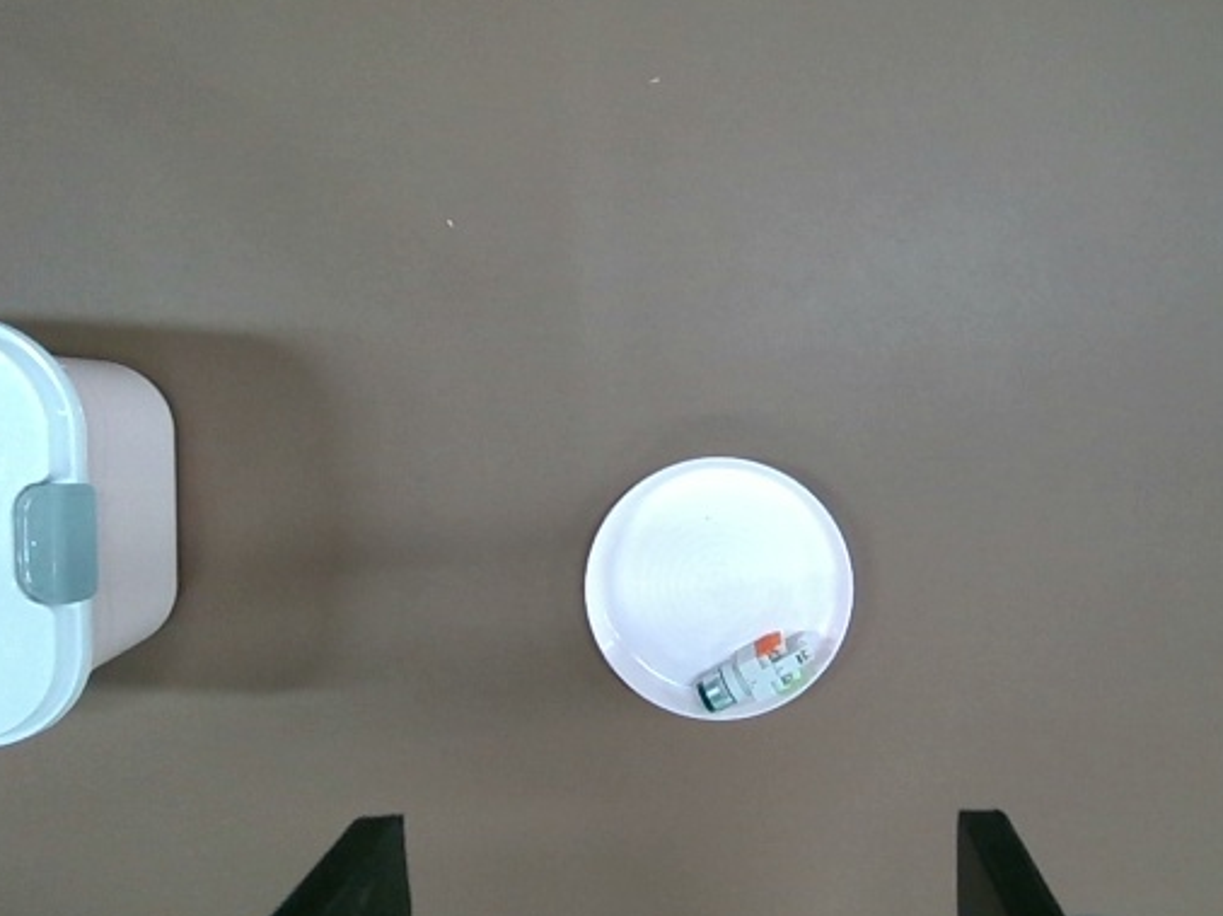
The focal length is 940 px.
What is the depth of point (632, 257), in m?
0.638
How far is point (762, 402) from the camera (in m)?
0.650
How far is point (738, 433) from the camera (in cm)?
65.2
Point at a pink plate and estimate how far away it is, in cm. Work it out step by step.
Position in the image: (716, 593)
Edges: (626, 495), (814, 683)
Size in pixels = sqrt((814 - 626)^2 + (683 - 495)^2) = 266 px
True size ≈ 18.4 cm
Distance from the camera = focal length * true size / size in pixels = 940 * 18.4 / 266 = 65.0 cm
